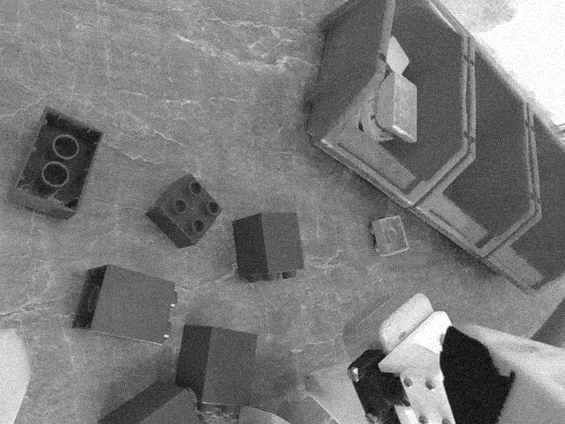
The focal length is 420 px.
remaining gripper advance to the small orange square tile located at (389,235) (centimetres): 25
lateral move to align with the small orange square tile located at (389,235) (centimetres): right: 14
